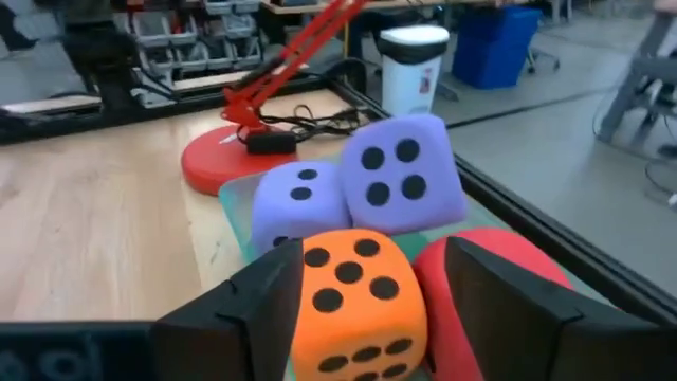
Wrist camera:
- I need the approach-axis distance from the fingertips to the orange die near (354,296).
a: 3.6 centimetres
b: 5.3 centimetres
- b
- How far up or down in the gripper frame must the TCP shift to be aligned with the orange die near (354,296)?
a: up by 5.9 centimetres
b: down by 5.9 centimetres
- b
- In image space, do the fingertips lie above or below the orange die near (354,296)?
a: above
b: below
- a
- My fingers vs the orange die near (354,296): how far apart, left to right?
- left by 0.3 centimetres
